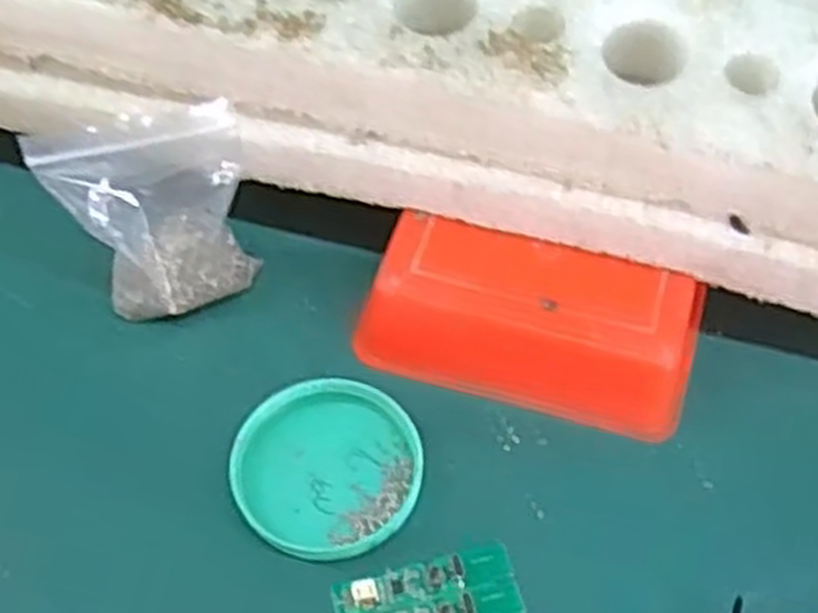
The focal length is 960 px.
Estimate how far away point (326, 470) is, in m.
0.34
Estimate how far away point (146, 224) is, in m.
0.34
